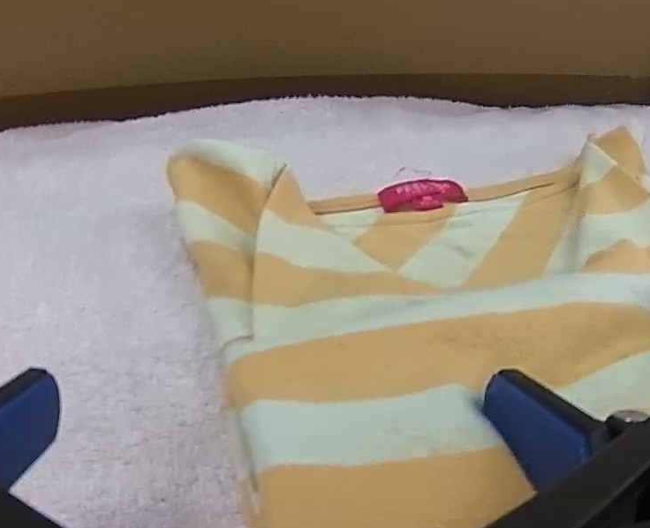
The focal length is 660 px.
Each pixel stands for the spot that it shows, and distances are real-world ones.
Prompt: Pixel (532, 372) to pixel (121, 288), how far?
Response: about 157 mm

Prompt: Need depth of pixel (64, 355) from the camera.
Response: about 213 mm

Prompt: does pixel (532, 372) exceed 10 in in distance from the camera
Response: no

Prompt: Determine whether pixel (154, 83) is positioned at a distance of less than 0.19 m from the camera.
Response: no

